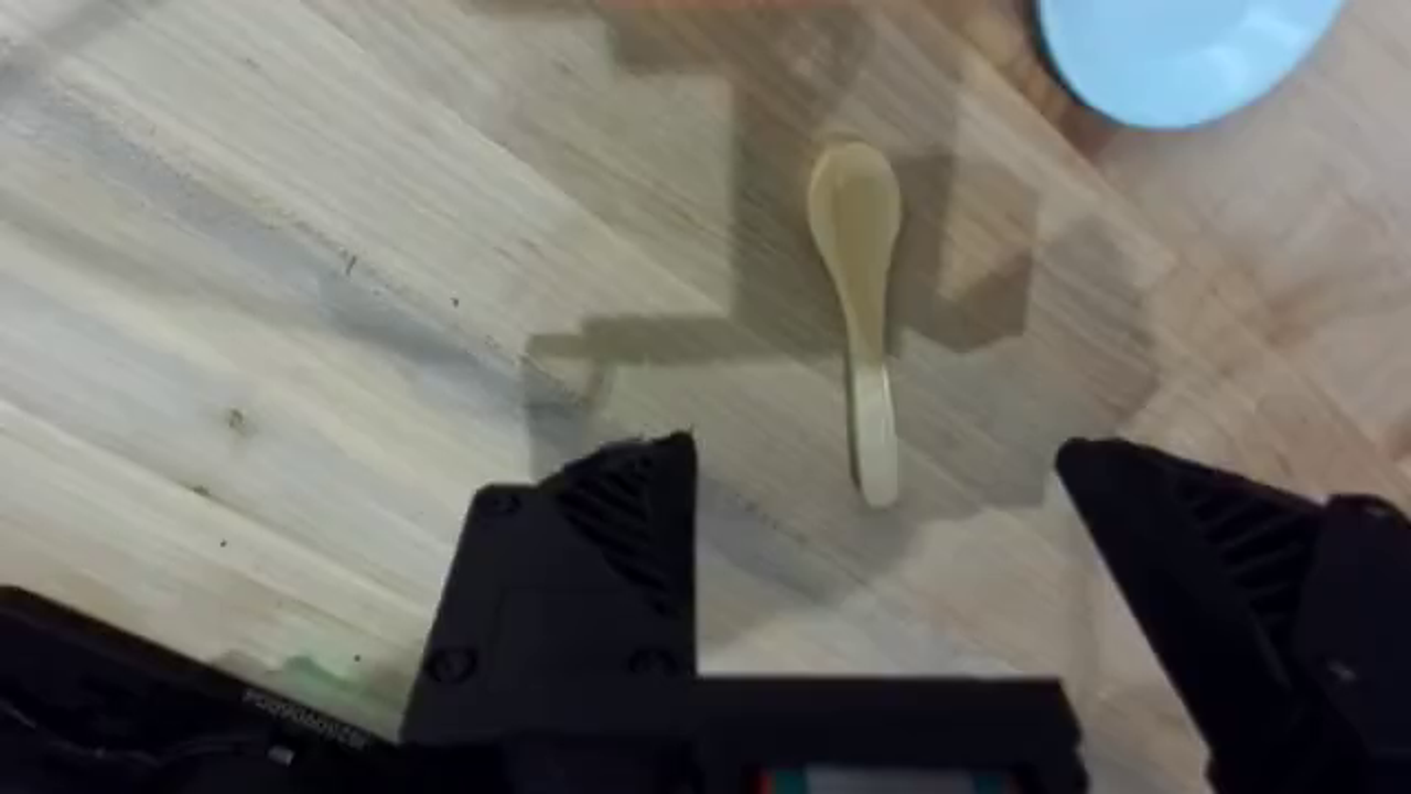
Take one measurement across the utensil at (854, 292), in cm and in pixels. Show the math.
Physical span: about 10.3 cm
Edges: (854, 140), (854, 479)
Span in pixels = 479 - 140 = 339 px
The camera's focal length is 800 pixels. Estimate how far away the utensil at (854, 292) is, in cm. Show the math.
Distance = focal length * physical span / span in pixels = 800 * 10.3 / 339 = 24.3 cm
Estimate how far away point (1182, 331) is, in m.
0.244
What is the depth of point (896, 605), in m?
0.279
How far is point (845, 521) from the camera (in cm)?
26.2
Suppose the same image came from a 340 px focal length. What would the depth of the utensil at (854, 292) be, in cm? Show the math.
Distance = focal length * physical span / span in pixels = 340 * 10.3 / 339 = 10.3 cm
